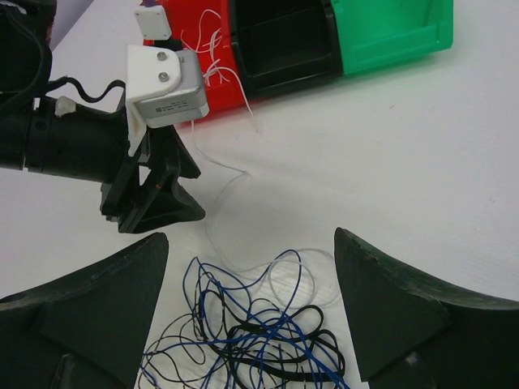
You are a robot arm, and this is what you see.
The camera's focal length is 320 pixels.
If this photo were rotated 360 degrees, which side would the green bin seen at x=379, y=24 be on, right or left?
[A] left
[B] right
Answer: B
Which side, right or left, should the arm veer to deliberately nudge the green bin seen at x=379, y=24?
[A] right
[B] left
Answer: A
